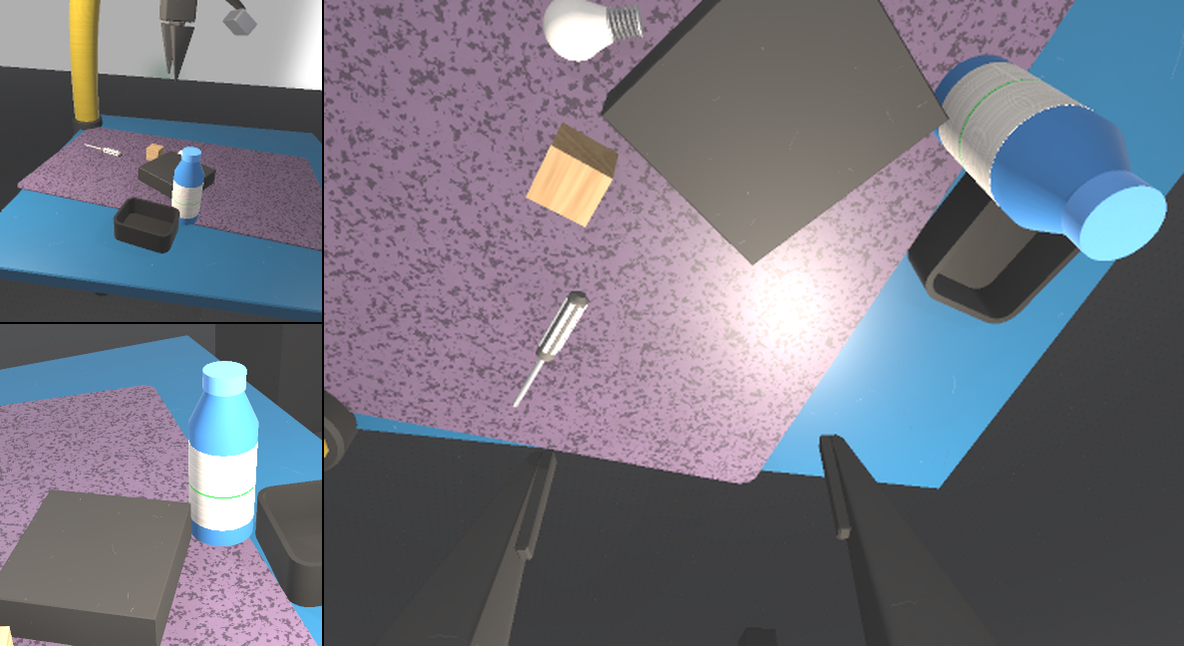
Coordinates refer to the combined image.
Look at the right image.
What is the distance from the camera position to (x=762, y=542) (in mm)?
2072

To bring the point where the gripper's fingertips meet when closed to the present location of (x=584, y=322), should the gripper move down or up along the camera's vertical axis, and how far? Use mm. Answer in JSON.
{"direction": "up", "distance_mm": 30}

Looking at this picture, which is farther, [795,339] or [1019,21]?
[795,339]

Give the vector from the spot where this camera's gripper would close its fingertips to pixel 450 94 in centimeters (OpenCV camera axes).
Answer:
(-13.4, -14.2, 14.6)

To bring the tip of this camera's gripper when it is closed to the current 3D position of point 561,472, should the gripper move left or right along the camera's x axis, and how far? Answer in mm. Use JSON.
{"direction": "left", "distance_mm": 568}

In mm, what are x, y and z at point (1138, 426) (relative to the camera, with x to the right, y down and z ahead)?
(1248, 336, 1842)

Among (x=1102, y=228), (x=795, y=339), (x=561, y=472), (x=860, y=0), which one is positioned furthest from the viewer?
(x=561, y=472)

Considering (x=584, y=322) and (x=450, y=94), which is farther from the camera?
(x=584, y=322)

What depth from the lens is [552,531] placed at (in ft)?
6.249

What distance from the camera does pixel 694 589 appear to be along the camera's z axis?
2.241m

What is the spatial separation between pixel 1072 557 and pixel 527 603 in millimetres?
2211

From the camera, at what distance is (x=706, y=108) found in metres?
0.262

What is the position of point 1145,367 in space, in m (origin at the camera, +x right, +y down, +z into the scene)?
(1.154, 0.131, 1.667)

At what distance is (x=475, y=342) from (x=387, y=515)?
1.798 m

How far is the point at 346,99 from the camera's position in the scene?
0.905 feet

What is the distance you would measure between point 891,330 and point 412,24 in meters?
0.327

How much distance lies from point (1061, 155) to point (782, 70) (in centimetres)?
12.2

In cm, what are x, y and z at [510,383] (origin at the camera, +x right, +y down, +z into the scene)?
(-17.3, 4.2, 40.0)

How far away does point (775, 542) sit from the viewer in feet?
6.821

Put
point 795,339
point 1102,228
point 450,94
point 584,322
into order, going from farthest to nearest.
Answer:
1. point 795,339
2. point 584,322
3. point 450,94
4. point 1102,228

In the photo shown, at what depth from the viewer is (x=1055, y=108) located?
0.227 metres

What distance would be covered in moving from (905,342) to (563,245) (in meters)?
0.245

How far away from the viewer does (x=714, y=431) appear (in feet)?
1.483

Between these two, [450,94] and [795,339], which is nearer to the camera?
[450,94]

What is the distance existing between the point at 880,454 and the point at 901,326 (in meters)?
0.144

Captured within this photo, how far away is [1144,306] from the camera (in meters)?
1.515

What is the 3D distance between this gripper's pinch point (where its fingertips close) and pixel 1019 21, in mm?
276
